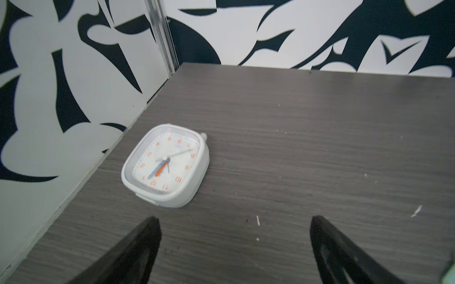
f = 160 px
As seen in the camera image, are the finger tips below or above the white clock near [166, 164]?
Below
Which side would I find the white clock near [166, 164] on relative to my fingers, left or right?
Left
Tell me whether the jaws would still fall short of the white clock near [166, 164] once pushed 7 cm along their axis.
Yes
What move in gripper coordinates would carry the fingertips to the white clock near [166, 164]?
8.1 cm to the left, 3.0 cm down, 10.2 cm forward
